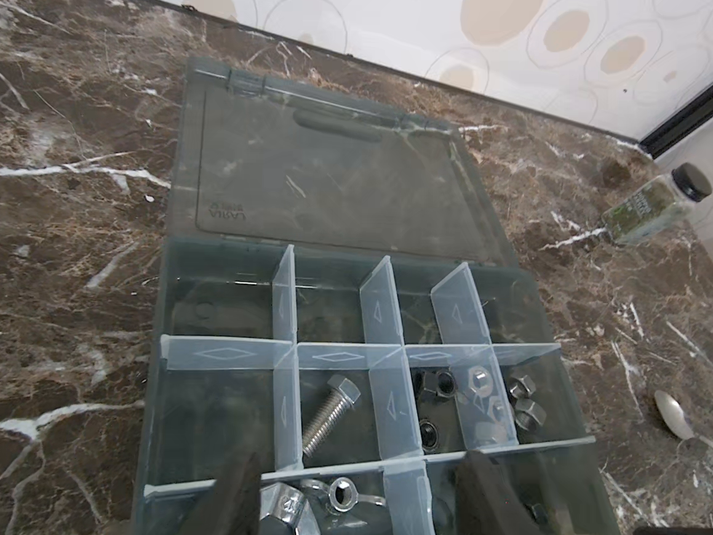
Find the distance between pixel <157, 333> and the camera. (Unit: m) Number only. 0.228
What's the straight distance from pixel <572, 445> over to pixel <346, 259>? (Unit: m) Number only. 0.198
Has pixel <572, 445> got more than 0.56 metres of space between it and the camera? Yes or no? No
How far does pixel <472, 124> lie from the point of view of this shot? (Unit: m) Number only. 0.526
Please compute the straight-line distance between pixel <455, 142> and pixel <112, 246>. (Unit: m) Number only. 0.372
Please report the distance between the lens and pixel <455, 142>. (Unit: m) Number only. 0.488
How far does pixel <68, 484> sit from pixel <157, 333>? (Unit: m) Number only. 0.086
